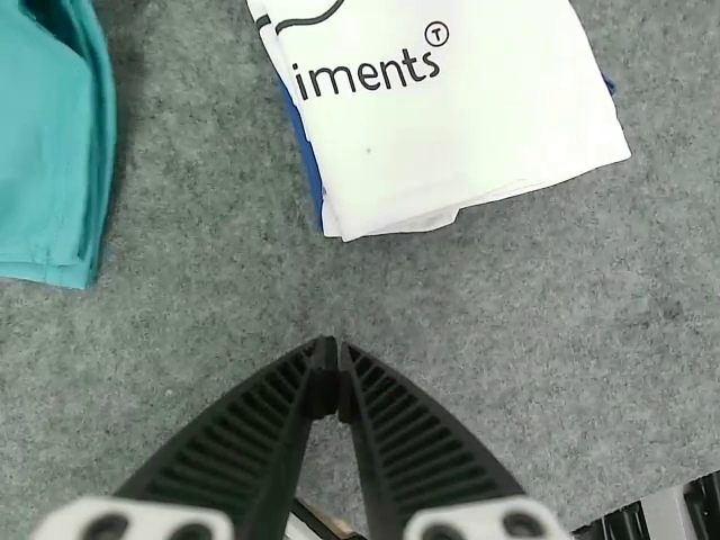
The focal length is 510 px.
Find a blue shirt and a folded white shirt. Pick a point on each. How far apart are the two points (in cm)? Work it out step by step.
Blue shirt: pixel (302, 140), depth ≈ 25.1 cm
Folded white shirt: pixel (450, 113), depth ≈ 24.3 cm
Difference in the image plane ≈ 7.3 cm
Depth difference = 25.1 − 24.3 = 0.8 cm
Straight-line distance = √(difference in the image plane² + depth difference²) = √(7.3² + 0.8²) = 7.3 cm
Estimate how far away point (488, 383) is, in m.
0.281
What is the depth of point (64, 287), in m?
0.241
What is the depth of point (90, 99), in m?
0.234
